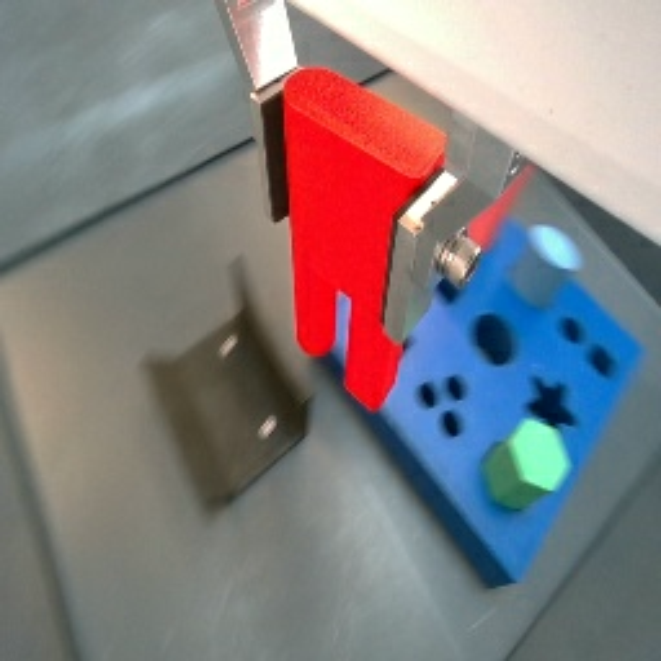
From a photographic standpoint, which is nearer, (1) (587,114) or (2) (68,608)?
(1) (587,114)

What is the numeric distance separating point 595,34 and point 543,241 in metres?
0.35

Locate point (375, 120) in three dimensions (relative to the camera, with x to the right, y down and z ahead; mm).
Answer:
(15, -46, 117)

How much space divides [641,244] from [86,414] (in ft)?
2.02

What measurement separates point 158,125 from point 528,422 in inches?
17.83

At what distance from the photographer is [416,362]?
0.36 meters

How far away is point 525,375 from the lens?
0.37 metres

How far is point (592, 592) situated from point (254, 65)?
0.39 metres

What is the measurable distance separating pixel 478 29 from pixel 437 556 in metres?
0.35

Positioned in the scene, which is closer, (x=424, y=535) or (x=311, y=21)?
(x=424, y=535)

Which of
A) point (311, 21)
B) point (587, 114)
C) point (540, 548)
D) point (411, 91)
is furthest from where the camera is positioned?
point (411, 91)

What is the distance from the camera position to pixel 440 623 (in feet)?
1.09

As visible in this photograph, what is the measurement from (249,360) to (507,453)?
0.786 ft

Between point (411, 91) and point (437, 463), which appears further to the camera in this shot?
point (411, 91)

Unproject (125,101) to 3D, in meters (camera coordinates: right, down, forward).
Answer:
(-0.225, -0.195, 0.455)

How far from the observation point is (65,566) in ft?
1.08

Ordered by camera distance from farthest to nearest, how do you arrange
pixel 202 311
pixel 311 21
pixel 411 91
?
pixel 411 91 → pixel 311 21 → pixel 202 311

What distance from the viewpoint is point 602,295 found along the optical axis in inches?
18.54

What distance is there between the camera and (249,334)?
410 millimetres

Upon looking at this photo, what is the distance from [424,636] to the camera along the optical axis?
1.079 feet

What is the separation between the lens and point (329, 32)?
0.55m

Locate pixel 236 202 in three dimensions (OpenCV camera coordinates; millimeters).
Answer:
(-105, -115, 485)

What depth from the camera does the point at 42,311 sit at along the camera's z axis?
41.3 cm
